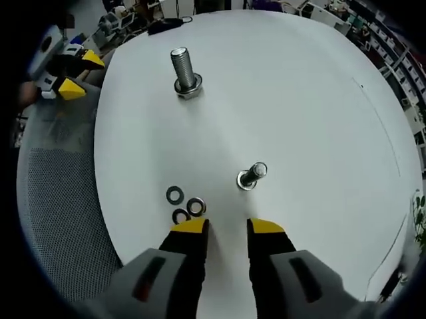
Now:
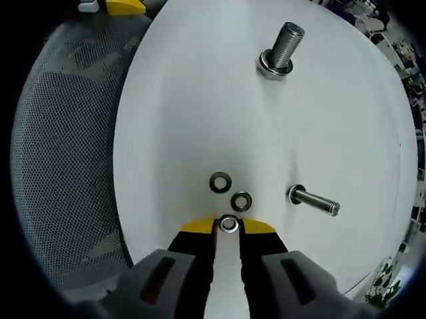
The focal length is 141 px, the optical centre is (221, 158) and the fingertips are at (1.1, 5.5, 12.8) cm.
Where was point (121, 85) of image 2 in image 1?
[92, 149]
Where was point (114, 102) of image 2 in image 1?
[91, 162]
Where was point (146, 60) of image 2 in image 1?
[104, 125]
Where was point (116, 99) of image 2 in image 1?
[92, 160]
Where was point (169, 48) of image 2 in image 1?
[116, 110]
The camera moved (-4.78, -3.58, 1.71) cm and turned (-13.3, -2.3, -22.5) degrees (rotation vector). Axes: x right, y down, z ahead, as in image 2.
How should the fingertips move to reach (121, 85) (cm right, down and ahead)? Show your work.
Same point in image 1: (92, 149)
Lens distortion: too large to triangulate
Estimated depth ~ 13.4 cm
Right of the camera ~ -13.6 cm
Down from the camera ~ -9.9 cm
Offset = (right, down, depth) - fingertips = (-13.6, -9.9, 13.4) - (1.1, 5.5, 12.8) = (-14.7, -15.4, 0.6) cm
Between the fingers? no
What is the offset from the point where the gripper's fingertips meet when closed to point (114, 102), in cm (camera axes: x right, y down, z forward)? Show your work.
Same point in image 1: (91, 162)
Lens distortion: too large to triangulate
Estimated depth ~ 13.4 cm
Right of the camera ~ -14.2 cm
Down from the camera ~ -7.4 cm
Offset = (right, down, depth) - fingertips = (-14.2, -7.4, 13.4) - (1.1, 5.5, 12.8) = (-15.3, -12.9, 0.6) cm
Between the fingers? no
